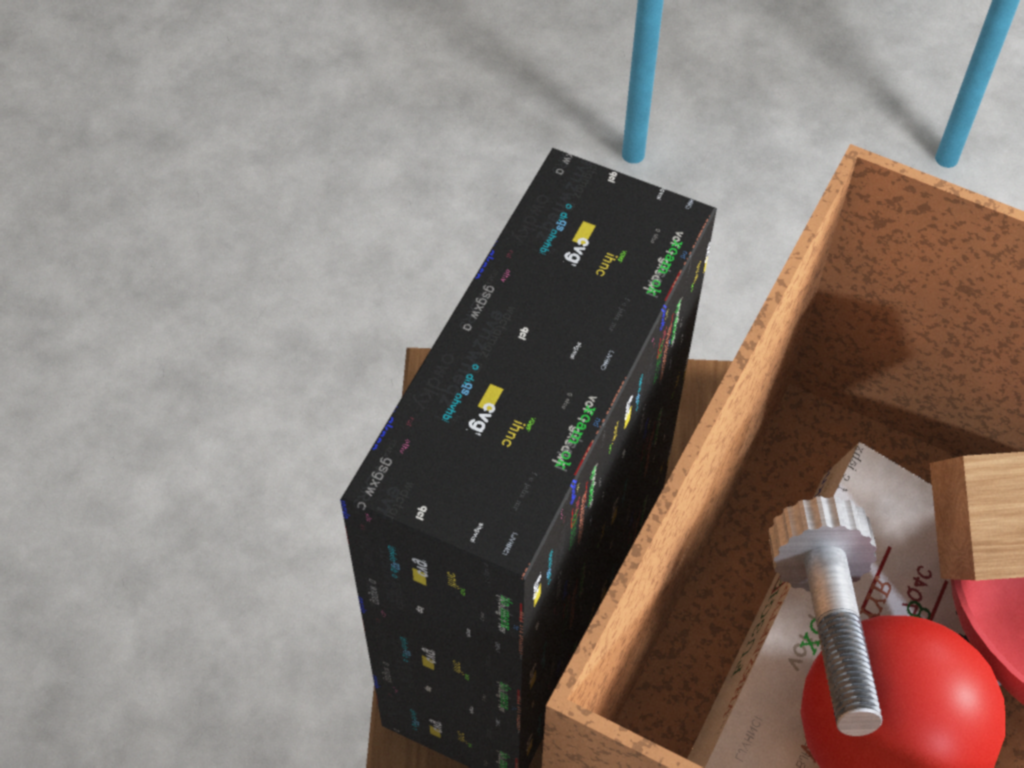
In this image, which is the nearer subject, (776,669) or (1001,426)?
(776,669)

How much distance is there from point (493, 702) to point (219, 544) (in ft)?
3.555

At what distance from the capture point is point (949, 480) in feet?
1.936

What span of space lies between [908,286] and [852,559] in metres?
0.133

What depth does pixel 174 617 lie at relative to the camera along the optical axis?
1.572 meters

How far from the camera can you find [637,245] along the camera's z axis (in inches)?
21.22

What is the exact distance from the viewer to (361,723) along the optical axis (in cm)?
151.5

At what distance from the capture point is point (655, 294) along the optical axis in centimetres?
52.8

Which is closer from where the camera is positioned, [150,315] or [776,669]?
[776,669]

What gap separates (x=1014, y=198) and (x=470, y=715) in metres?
1.450

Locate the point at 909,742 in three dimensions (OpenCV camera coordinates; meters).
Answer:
(0.137, 0.124, 0.541)

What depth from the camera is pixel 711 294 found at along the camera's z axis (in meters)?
1.787

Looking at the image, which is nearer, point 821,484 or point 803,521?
point 803,521

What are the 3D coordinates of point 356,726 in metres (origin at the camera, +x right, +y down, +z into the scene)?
(-0.150, 0.331, 1.513)

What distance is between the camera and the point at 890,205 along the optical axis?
621 mm

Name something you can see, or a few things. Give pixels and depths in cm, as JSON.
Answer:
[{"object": "box", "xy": [525, 459], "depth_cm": 49.4}]

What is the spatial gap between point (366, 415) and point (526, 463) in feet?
3.990

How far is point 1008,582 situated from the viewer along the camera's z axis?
2.125 ft
